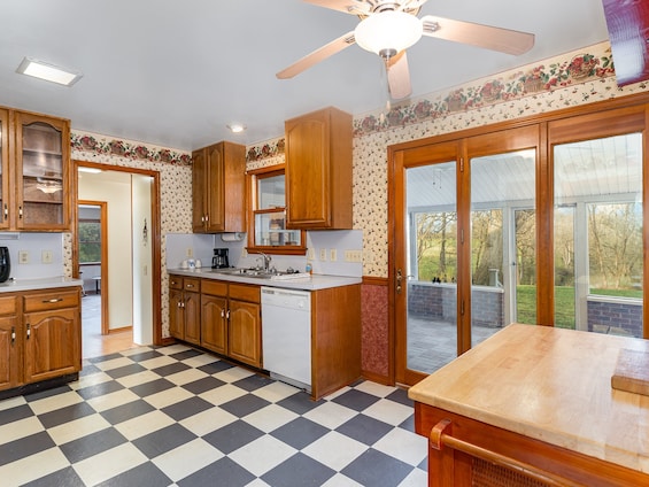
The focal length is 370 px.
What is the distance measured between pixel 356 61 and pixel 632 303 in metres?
2.17

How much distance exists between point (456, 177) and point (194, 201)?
125 inches

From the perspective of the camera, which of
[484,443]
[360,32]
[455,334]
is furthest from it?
[455,334]

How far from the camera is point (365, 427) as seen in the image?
238 centimetres

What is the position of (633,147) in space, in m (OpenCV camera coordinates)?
(1.76, -0.55, 2.01)

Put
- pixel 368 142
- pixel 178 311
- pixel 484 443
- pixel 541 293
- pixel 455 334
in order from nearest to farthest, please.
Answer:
pixel 484 443 → pixel 541 293 → pixel 455 334 → pixel 368 142 → pixel 178 311

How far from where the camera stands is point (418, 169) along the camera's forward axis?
2.95m

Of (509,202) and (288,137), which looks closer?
(509,202)

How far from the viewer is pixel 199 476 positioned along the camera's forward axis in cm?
193

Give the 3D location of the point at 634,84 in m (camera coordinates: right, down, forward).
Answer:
(1.71, -0.88, 1.94)

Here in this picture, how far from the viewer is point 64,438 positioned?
2340mm

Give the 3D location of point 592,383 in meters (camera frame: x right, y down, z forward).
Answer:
(0.76, 0.40, 1.01)

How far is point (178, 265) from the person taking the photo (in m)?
4.52

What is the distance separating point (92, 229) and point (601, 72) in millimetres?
10056

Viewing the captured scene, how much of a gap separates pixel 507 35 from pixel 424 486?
79.9 inches

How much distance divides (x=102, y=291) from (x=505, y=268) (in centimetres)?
500

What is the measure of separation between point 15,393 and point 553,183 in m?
4.26

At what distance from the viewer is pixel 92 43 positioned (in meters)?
2.10

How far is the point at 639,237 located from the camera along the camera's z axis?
6.57 ft

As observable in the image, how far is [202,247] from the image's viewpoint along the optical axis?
4.74 m

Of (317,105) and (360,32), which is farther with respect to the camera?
(317,105)

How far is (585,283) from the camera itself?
2.19m

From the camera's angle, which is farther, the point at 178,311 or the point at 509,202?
the point at 178,311
